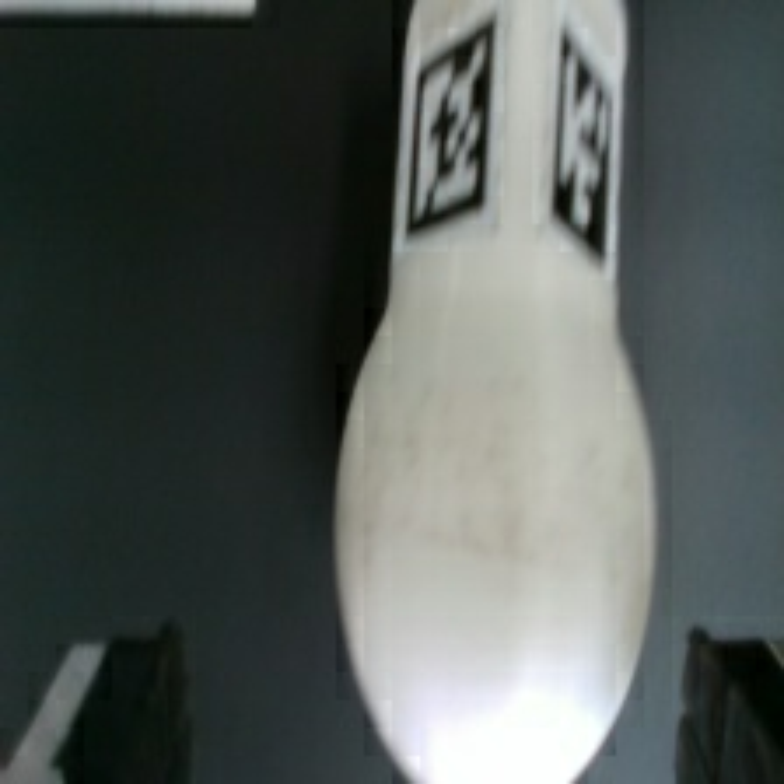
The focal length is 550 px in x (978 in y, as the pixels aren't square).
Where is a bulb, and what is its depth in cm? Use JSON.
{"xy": [495, 516], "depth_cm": 8.0}
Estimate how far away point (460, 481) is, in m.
0.082
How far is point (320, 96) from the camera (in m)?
0.140
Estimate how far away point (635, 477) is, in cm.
8.8
